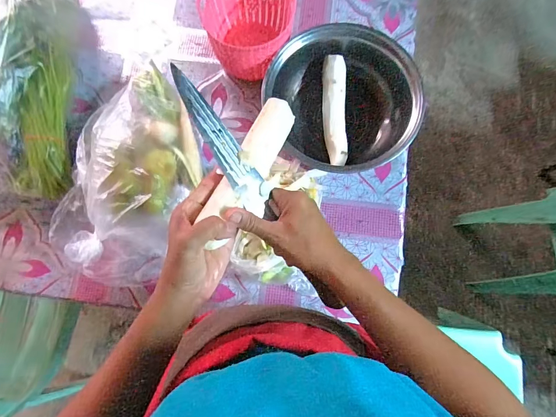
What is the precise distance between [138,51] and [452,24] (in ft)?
4.641

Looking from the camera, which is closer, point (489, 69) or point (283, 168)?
point (283, 168)

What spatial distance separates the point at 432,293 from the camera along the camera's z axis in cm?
125.5

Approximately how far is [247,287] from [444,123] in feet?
4.122

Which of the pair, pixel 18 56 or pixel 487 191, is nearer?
pixel 18 56

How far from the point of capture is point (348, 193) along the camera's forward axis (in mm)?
644

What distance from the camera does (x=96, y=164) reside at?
535 mm

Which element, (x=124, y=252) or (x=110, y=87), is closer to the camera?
(x=124, y=252)

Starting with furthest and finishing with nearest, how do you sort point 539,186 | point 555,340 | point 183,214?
point 539,186, point 555,340, point 183,214

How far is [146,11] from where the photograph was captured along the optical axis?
2.383 ft

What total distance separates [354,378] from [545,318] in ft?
4.360

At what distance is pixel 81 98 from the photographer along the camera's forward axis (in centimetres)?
66.4

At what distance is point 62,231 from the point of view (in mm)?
562

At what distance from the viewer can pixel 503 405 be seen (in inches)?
11.09

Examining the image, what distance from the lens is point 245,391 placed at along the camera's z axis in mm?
217

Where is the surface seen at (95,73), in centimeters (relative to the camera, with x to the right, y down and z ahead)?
(-37.7, -27.9, 68.6)

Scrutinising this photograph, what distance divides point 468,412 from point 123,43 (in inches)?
32.84

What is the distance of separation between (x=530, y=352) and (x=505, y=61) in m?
1.187

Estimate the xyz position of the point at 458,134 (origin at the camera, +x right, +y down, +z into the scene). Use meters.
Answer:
(0.774, -0.316, 1.420)

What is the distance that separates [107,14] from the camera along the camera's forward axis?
72.3 cm

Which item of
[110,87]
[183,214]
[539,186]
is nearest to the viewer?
[183,214]

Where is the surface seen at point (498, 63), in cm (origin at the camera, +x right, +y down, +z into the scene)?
(95.9, -63.0, 144.2)

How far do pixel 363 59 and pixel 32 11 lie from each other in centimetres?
61.0
